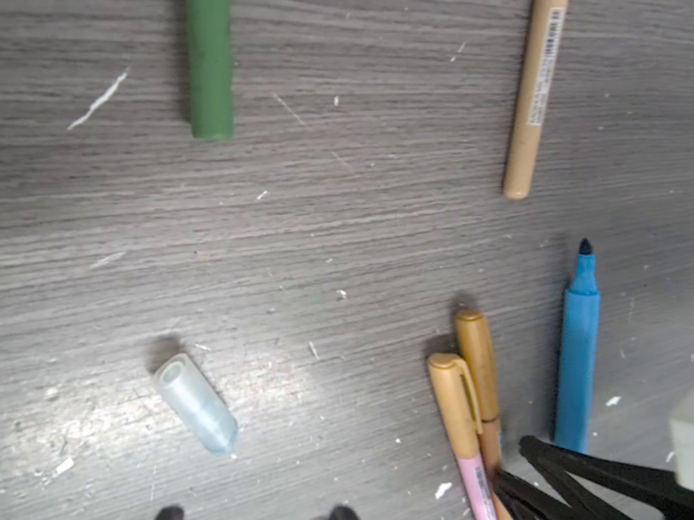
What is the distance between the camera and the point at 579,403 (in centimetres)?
28.9

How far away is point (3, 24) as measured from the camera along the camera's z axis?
0.371ft

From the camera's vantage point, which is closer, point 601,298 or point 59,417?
point 59,417

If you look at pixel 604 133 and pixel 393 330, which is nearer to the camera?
pixel 393 330

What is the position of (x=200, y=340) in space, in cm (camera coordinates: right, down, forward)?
(-5.5, 2.8, 16.7)

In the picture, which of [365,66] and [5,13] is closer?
[5,13]

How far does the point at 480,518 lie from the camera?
276 mm

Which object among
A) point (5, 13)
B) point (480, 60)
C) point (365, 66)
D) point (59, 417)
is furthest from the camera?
point (480, 60)

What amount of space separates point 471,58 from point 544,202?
8.2cm

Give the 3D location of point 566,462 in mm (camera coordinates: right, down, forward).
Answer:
(107, 97, 267)

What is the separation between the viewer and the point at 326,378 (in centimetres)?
20.4

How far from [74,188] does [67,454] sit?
0.286 feet

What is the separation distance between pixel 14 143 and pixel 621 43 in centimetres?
26.8

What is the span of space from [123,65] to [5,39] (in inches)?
1.25

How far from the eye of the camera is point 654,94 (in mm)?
281

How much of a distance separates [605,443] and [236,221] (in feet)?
0.973

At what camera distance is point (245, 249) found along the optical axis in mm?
169

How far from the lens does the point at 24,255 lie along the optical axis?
12.7cm

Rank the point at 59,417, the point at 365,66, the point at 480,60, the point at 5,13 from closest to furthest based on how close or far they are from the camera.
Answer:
the point at 5,13, the point at 59,417, the point at 365,66, the point at 480,60

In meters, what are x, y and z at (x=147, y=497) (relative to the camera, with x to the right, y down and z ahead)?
(-0.077, 0.086, 0.168)

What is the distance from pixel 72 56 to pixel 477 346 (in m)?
0.199

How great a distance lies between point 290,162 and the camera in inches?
6.76

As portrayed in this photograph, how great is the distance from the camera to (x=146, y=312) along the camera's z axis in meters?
0.153
